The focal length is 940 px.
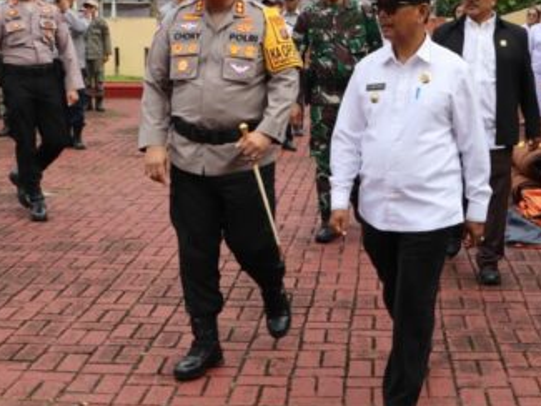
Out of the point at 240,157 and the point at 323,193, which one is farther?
the point at 323,193

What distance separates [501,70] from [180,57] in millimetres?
2226

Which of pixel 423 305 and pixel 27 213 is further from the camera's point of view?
pixel 27 213

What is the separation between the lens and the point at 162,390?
14.1 feet

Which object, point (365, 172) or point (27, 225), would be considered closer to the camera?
point (365, 172)

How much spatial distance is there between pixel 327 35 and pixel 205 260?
2.69 metres

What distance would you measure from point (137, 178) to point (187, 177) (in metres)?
5.48

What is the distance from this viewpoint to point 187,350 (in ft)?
15.7

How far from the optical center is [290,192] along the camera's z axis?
28.9ft

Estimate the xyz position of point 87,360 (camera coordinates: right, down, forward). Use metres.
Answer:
(-0.85, 0.73, 4.68)

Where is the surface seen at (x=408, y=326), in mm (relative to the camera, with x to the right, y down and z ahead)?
(530, 475, 3605)

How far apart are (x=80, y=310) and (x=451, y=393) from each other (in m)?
2.24

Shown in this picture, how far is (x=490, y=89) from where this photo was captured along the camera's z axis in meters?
5.53

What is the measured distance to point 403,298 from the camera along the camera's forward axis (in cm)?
358

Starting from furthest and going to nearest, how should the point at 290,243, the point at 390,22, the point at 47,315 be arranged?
the point at 290,243, the point at 47,315, the point at 390,22

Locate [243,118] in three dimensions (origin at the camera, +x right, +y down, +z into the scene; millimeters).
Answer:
(-117, -377, 4233)

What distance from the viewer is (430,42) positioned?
3654mm

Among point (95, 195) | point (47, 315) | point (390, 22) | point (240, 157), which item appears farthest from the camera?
point (95, 195)

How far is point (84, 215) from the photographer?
791cm

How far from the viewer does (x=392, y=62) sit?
11.9 ft

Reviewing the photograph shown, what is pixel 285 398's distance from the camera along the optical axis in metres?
4.16

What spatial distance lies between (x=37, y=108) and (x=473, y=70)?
11.9 feet

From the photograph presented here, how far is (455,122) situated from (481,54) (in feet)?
6.90
